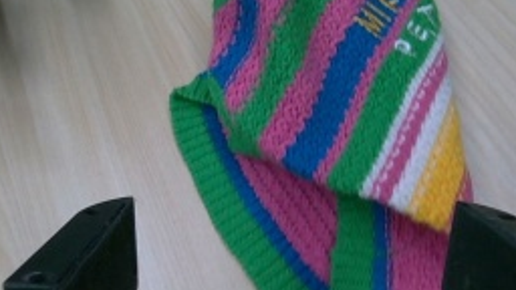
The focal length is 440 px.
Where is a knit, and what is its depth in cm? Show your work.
Pixel: (315, 115)
Opposite edges: (190, 169), (457, 117)
Apparent size = √((457 − 190)² + (169 − 117)²) = 272 px
True size ≈ 12.1 cm
Depth = focal length × true size / apparent size = 440 × 12.1 / 272 = 19.6 cm
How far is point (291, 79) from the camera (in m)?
0.182
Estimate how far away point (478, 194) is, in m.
0.185
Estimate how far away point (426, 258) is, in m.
0.171
